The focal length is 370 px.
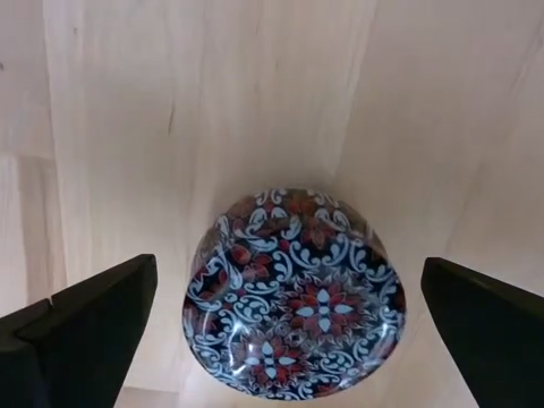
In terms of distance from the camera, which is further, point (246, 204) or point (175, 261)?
point (175, 261)

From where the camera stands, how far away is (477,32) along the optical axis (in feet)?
0.354

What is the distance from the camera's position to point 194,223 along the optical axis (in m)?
0.131

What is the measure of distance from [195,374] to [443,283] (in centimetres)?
11.5

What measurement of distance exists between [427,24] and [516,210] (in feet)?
0.234

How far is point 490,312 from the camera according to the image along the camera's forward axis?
0.082 metres

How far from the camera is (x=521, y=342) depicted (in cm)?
7.4

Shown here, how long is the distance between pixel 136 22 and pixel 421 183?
4.04 inches

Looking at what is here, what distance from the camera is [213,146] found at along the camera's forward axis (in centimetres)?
11.9

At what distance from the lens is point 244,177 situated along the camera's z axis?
0.124 m

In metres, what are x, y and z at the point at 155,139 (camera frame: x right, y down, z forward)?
(-0.038, -0.021, 0.118)

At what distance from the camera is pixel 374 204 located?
0.129 metres

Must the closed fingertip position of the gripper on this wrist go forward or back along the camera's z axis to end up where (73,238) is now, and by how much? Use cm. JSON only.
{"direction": "forward", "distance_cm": 2.2}

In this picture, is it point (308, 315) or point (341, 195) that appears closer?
point (308, 315)

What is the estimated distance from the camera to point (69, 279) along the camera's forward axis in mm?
139

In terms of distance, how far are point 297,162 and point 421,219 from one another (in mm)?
49

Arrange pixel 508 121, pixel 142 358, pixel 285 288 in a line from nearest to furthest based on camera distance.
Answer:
pixel 285 288 → pixel 508 121 → pixel 142 358

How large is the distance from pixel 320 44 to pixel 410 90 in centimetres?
3.1

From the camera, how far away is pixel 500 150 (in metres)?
0.122

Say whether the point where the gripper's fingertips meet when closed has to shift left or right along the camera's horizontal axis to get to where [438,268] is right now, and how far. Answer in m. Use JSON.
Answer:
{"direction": "right", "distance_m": 0.041}

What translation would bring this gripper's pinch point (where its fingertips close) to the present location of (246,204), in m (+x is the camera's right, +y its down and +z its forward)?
(-0.012, -0.020, 0.001)

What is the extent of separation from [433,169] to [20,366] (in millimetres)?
122

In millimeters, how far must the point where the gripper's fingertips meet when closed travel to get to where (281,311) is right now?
15

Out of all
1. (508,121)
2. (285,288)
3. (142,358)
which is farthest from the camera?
(142,358)

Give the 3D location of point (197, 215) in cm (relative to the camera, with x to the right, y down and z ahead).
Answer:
(-2.7, 0.4, 12.9)

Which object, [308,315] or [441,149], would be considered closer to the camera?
[308,315]

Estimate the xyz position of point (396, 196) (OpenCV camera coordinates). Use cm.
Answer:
(4.2, -0.2, 12.8)
